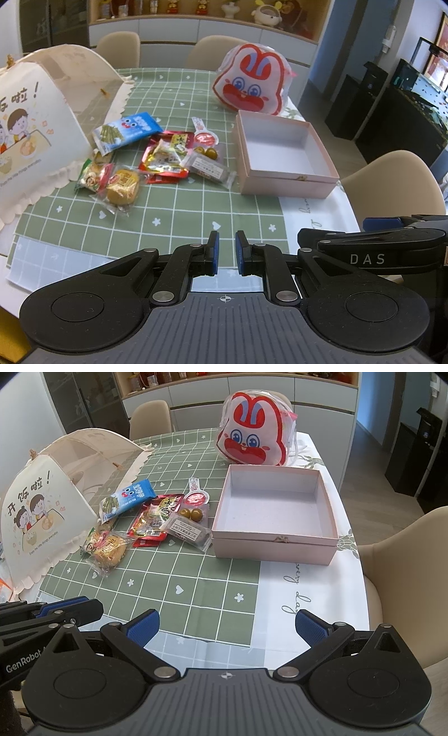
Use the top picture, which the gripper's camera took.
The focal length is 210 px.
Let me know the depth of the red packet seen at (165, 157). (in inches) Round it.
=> roughly 16 in
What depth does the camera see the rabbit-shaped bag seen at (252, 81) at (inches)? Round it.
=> roughly 20 in
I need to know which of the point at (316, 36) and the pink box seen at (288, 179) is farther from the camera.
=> the point at (316, 36)
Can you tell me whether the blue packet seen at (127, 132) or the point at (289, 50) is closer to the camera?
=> the blue packet seen at (127, 132)
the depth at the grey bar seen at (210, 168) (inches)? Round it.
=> roughly 16 in
